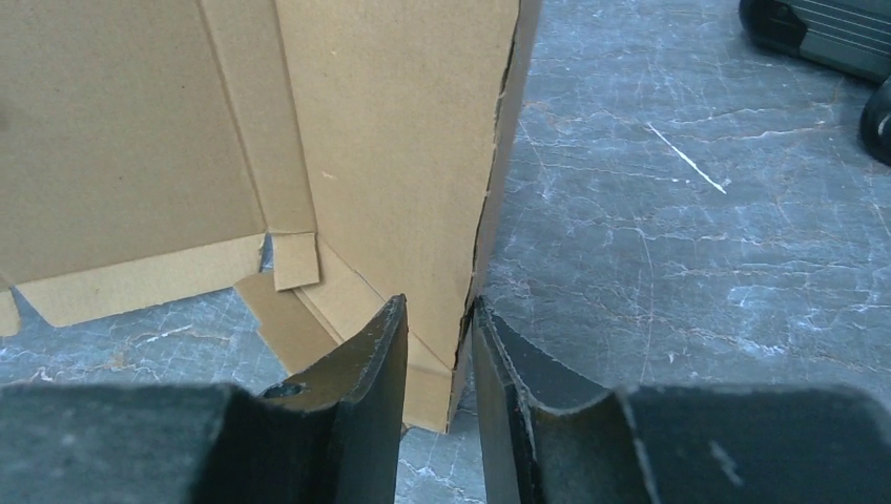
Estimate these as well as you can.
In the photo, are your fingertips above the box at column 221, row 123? No.
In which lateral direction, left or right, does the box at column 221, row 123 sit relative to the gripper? Left.
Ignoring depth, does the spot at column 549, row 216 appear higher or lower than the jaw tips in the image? Higher.
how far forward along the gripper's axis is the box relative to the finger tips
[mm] 99 mm.
